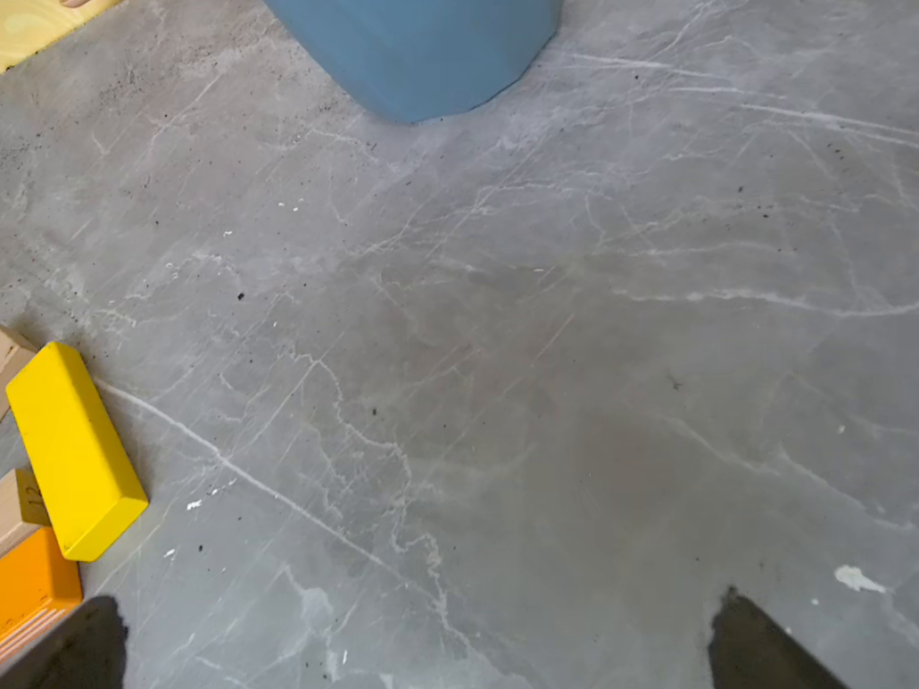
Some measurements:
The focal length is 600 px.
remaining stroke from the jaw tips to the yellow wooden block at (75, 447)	13 centimetres
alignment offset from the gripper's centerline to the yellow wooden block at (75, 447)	13 centimetres to the left and 8 centimetres down
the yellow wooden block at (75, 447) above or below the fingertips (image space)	above
